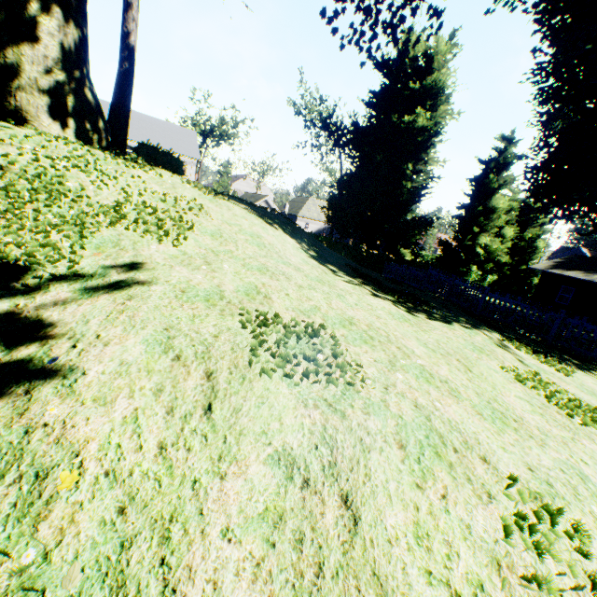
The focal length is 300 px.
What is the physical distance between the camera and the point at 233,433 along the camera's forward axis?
2.28 metres

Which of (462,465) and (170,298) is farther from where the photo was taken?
(170,298)

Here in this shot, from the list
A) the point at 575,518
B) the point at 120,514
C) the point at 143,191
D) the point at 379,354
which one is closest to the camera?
the point at 120,514

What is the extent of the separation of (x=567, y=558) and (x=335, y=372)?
2.13 metres

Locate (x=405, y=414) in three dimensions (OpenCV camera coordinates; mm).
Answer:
(996, 1083, 2783)

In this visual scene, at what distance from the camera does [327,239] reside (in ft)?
101

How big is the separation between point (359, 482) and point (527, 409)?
320 cm

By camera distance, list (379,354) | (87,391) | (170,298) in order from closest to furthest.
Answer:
(87,391) < (170,298) < (379,354)

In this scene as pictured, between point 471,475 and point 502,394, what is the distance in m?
2.27

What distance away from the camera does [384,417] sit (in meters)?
2.65

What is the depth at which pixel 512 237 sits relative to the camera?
36.5 m

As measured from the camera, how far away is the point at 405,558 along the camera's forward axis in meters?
1.89

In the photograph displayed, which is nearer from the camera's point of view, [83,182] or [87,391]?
[87,391]

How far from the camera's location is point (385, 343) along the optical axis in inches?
168

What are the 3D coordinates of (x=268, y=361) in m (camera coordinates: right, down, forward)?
(-0.29, 0.59, 2.81)

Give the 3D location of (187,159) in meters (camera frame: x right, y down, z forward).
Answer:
(-16.03, -20.09, 43.28)

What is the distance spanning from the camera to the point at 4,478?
5.51 feet

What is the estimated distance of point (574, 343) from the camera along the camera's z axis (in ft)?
31.8

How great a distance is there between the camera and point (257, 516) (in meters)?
1.83

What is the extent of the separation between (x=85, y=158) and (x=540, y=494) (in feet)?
30.2

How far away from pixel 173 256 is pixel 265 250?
2.71m

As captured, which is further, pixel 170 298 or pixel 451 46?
pixel 451 46

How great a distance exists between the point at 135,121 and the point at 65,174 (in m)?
45.8
